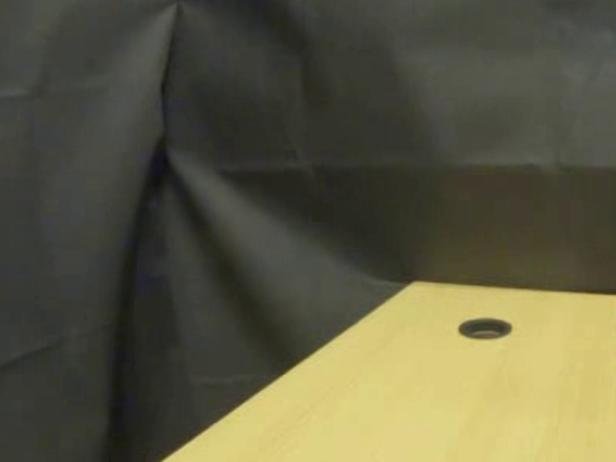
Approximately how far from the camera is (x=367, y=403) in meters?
0.360

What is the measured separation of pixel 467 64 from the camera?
1.826ft

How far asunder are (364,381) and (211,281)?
0.459 metres

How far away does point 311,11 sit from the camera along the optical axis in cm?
63.7

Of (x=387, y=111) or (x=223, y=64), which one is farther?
(x=223, y=64)

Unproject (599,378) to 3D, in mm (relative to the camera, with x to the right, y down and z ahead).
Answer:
(225, 136, 331)

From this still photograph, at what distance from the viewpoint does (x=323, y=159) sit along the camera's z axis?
2.201 feet

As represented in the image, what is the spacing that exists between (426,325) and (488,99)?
31.0 cm

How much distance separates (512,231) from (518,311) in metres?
0.115

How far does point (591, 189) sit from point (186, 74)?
0.628m

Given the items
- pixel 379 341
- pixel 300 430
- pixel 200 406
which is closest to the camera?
pixel 300 430

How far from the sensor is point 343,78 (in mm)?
633

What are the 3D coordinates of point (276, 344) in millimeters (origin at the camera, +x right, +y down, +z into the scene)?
(-57, 195, 775)

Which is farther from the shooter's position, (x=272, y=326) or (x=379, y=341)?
(x=272, y=326)

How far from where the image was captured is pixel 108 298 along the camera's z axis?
735mm

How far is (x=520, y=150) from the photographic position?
54.0 centimetres

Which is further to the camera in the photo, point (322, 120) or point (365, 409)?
point (322, 120)

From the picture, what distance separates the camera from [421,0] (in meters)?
0.567

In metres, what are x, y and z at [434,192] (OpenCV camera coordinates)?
(0.155, -0.054, 0.605)

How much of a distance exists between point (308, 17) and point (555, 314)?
0.545 metres

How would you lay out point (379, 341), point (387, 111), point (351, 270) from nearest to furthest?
point (379, 341) → point (387, 111) → point (351, 270)

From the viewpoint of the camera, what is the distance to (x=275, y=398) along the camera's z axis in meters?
0.387

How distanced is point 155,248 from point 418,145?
1.539 ft
